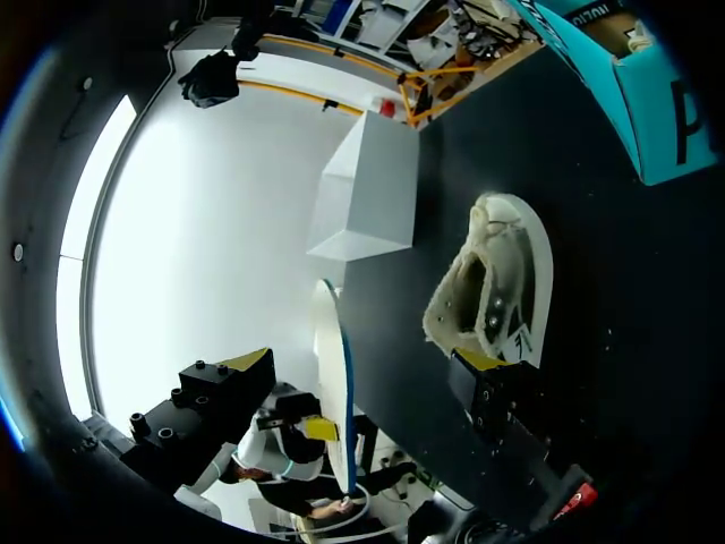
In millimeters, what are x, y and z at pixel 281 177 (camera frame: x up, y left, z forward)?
(654, 583, 1542)

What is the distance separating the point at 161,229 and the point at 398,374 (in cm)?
167.2

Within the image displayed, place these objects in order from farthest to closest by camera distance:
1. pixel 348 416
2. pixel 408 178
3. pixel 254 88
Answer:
1. pixel 254 88
2. pixel 408 178
3. pixel 348 416

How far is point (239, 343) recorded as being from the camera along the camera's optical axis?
1323 mm

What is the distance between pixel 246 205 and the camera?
1427 millimetres

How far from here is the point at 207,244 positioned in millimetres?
1307

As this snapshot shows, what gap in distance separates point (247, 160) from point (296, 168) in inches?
14.71

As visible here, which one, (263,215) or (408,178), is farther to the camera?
(263,215)

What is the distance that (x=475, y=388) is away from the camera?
7.8cm

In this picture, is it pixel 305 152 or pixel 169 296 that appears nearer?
pixel 169 296

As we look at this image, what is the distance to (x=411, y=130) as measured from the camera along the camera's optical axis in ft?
1.611

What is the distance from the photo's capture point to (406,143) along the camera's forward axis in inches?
18.92

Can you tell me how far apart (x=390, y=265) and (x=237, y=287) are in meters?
1.199

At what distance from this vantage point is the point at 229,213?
1.378 m

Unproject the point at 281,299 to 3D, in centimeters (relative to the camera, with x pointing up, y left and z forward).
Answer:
(-19.4, 53.0, 147.2)

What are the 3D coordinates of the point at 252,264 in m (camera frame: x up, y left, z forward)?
(0.032, 0.714, 1.415)

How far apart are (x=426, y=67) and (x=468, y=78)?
1.816 ft

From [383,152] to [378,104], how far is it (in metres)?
2.037

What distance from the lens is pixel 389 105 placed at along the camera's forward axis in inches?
75.06

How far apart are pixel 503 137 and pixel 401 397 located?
18.86 inches

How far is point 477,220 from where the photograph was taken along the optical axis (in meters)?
0.221

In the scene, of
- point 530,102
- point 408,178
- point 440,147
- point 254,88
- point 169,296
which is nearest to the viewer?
point 530,102

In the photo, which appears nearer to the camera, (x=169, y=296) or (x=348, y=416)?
(x=348, y=416)
